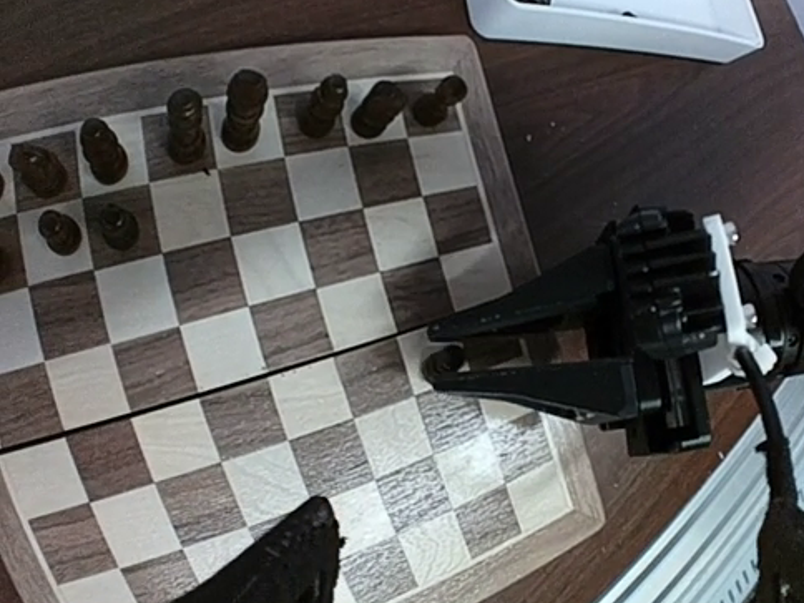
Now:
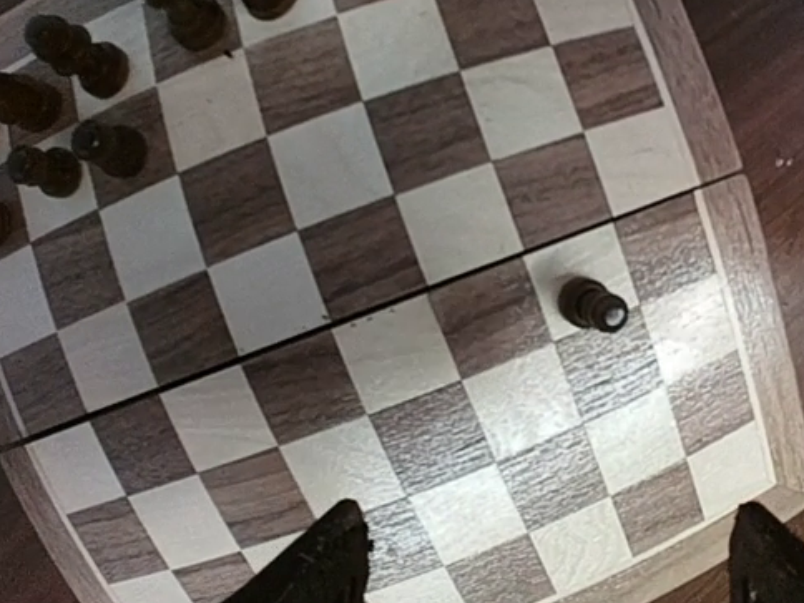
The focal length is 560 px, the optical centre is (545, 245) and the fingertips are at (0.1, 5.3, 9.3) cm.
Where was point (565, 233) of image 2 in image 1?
[424, 322]
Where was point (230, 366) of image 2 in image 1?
[190, 399]
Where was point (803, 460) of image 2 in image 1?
[592, 493]
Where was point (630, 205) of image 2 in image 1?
[466, 306]
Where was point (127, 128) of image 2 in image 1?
[130, 213]
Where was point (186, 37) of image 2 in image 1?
[179, 154]
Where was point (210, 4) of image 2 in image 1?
[202, 134]
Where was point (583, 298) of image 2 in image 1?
[438, 364]
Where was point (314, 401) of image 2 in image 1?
[251, 428]
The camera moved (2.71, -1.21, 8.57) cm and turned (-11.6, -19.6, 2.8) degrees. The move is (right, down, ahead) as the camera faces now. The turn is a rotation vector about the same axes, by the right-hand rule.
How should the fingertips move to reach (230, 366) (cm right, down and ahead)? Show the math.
Match in image 1: (190, 399)
Lens distortion: too large to triangulate
Estimated depth ≈ 14.6 cm
Right of the camera ≈ -9.4 cm
Down from the camera ≈ 3.6 cm
Offset = (right, down, depth) − fingertips = (-9.4, 3.6, 14.6) − (0.1, 5.3, 9.3) = (-9.5, -1.7, 5.3) cm
Would the fingertips close on that exact spot? no
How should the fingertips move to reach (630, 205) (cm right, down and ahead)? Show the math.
Match in image 1: (466, 306)
Lens distortion: too large to triangulate
Estimated depth ≈ 17.7 cm
Right of the camera = (x − centre x) × depth / focal length = (630 − 545) × 17.7 / 560 = 2.7 cm
Down from the camera = (y − centre y) × depth / focal length = (205 − 245) × 17.7 / 560 = -1.3 cm
Offset = (right, down, depth) − fingertips = (2.7, -1.3, 17.7) − (0.1, 5.3, 9.3) = (2.6, -6.6, 8.4) cm
Would the fingertips close on that exact spot? no
